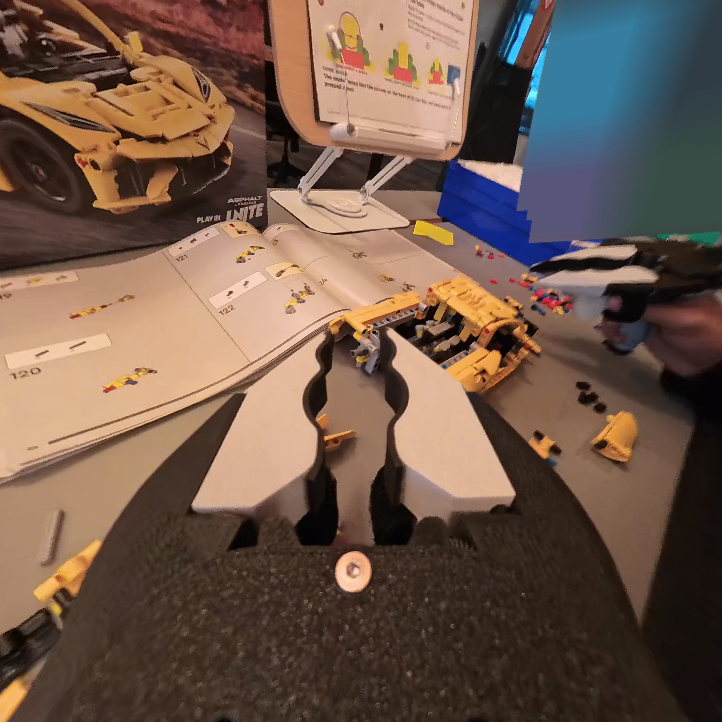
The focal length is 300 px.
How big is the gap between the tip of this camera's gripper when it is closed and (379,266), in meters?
0.296

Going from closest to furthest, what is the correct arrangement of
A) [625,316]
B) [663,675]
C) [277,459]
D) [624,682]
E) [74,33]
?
[624,682] < [277,459] < [663,675] < [74,33] < [625,316]

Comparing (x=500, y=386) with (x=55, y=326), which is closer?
(x=55, y=326)

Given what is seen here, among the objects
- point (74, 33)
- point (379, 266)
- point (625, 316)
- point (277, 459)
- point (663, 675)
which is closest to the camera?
point (277, 459)

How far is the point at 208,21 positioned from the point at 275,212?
8.68 inches

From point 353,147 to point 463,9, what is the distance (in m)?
0.275

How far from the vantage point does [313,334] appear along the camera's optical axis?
255mm

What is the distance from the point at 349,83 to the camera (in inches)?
14.16

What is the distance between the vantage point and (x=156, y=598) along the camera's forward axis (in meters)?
0.049

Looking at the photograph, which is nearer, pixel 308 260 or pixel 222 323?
pixel 222 323

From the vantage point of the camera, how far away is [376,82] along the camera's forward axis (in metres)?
0.382

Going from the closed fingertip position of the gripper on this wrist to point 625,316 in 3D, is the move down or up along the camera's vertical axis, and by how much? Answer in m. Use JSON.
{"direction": "up", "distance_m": 0.032}

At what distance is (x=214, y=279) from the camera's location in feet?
0.937

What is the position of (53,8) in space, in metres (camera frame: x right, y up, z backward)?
(-0.208, 0.239, -0.205)

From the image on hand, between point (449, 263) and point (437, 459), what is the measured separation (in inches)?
18.81

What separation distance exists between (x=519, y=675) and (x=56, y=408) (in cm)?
25.0

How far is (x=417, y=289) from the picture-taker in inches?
15.90

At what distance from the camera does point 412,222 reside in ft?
1.975

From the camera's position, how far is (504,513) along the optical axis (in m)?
0.063

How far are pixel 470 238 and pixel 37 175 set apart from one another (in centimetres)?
61.2

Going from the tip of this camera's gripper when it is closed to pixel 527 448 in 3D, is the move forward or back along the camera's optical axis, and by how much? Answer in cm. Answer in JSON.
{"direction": "back", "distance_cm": 7.6}

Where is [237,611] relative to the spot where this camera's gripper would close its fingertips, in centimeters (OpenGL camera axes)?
(-1.8, -5.2, 10.8)

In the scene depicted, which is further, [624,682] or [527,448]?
[527,448]

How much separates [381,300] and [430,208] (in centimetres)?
50.9

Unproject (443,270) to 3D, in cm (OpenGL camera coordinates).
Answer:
(12.8, 13.9, -46.8)

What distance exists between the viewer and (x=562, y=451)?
0.263 meters

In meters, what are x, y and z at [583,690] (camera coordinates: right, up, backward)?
(0.028, -0.042, -0.039)
